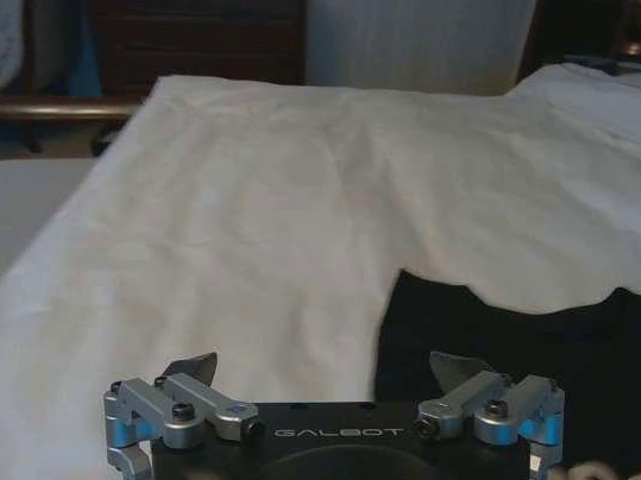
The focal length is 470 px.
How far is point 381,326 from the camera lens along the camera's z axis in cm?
40.5

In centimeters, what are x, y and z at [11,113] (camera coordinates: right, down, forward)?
(-81.2, -33.3, 119.9)

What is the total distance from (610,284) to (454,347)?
0.259m

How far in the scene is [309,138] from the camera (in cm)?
87.1

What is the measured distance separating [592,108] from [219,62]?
1945 mm

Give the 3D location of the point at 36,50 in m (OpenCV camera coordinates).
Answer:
(-1.370, -0.915, 2.215)

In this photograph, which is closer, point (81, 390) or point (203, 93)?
point (81, 390)

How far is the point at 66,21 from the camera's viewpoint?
240.8cm

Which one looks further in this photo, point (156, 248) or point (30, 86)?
point (30, 86)

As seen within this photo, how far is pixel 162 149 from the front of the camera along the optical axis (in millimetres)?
834

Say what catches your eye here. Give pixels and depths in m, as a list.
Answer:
- duvet (226, 235): 0.573 m

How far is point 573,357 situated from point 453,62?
3.163m

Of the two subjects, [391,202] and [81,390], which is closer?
[81,390]

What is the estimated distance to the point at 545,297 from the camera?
0.500 metres

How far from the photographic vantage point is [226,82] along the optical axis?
124.5 cm

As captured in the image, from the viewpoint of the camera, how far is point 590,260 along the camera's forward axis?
56.8cm

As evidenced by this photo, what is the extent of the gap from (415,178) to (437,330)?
400 millimetres

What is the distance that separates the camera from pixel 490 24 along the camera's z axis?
3.138 meters
